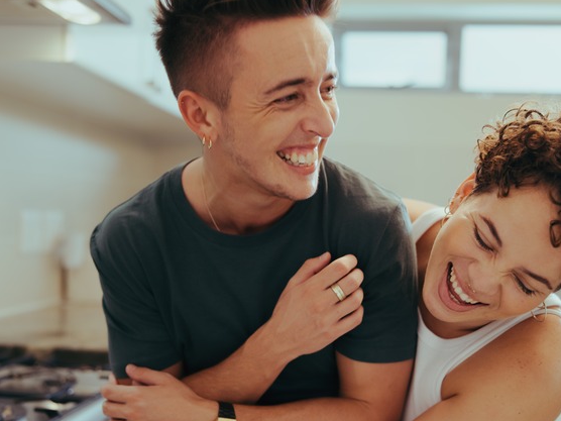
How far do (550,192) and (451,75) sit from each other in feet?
6.73

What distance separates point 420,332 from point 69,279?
63.8 inches

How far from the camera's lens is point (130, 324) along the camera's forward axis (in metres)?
1.23

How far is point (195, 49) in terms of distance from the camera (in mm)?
1116

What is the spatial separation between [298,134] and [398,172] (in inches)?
72.5

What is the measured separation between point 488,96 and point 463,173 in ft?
1.12

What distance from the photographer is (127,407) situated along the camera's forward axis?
1155mm

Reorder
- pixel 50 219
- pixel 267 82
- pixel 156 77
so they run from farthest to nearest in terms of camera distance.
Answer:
pixel 50 219 → pixel 156 77 → pixel 267 82

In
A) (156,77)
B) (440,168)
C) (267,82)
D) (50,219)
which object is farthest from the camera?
(440,168)

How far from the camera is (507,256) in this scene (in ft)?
3.40

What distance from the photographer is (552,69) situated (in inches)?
114

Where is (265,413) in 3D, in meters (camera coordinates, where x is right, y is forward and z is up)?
(-0.02, 1.13, -0.33)

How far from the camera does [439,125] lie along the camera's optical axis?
2.82m

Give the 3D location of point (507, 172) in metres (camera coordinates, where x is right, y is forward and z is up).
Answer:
(0.35, 1.06, 0.06)

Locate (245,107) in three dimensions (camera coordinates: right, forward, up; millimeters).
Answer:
(-52, 1045, 154)

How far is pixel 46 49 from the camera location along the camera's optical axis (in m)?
1.49

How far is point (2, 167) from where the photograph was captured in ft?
6.73

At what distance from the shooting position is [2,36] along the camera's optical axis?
154cm

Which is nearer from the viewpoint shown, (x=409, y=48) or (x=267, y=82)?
(x=267, y=82)

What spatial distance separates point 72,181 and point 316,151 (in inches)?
62.3

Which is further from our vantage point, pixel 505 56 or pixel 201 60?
pixel 505 56

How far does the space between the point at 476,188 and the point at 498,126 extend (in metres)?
0.12

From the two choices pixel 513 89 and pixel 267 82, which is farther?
pixel 513 89
